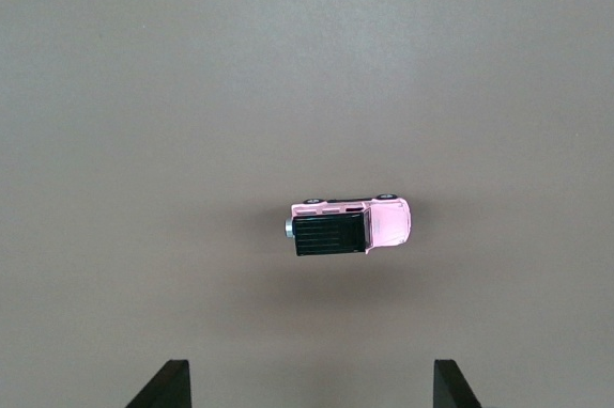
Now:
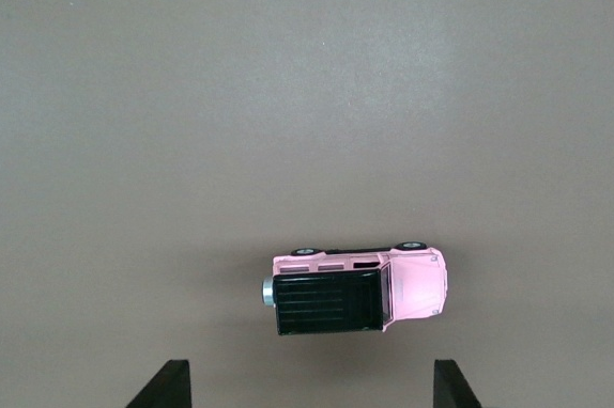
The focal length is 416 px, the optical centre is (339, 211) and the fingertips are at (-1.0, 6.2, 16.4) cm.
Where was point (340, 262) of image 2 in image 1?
[336, 208]
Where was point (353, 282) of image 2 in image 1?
[346, 221]
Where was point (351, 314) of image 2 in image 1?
[344, 241]
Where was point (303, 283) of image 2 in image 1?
[312, 221]
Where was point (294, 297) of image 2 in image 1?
[307, 231]
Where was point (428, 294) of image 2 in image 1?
[396, 229]
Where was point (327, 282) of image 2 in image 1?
[329, 221]
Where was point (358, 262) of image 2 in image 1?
[349, 207]
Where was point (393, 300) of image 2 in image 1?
[372, 233]
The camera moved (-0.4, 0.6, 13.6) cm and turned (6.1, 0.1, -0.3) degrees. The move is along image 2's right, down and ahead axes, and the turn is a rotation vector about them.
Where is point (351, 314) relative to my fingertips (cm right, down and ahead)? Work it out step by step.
Match in image 1: (344, 241)
Lens distortion: small
Corrected for the turn = (344, 241) rotated by (-6.1, -0.1, 0.3) degrees = (343, 286)
Parallax in y = 286 - 314 = -28 px
Pixels from centre = 286 - 211 = 75 px
Depth = (focal length * move down - pixels from centre * move ahead) / parallax = (416 * 0.6 - 75 * 13.6) / (-28) = (249.6 - 1020) / (-28) = -770.4 / (-28) = 27.5 cm
Right of the camera = (x - centre x) * depth / focal length = (351 - 339) * 27.5 / 416 = 0.8 cm
Down from the camera = (y - centre y) * depth / focal length = (314 - 211) * 27.5 / 416 = 6.8 cm
Offset = (right, down, depth) - fingertips = (0.8, 6.8, 27.5) - (-1.0, 6.2, 16.4) = (1.8, 0.6, 11.1) cm
Is that point where the fingertips would close? no
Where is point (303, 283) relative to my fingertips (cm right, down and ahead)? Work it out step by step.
Match in image 1: (312, 221)
Lens distortion: small
Corrected for the turn = (312, 221) rotated by (-6.1, -0.1, 0.3) degrees = (311, 265)
Parallax in y = 265 - 283 = -18 px
Pixels from centre = 265 - 211 = 54 px
Depth = (focal length * move down - pixels from centre * move ahead) / parallax = (416 * 0.6 - 54 * 13.6) / (-18) = (249.6 - 734.4) / (-18) = -484.8 / (-18) = 26.9 cm
Right of the camera = (x - centre x) * depth / focal length = (303 - 339) * 26.9 / 416 = -2.3 cm
Down from the camera = (y - centre y) * depth / focal length = (283 - 211) * 26.9 / 416 = 4.7 cm
Offset = (right, down, depth) - fingertips = (-2.3, 4.7, 26.9) - (-1.0, 6.2, 16.4) = (-1.3, -1.5, 10.5) cm
Is that point where the fingertips would close? no
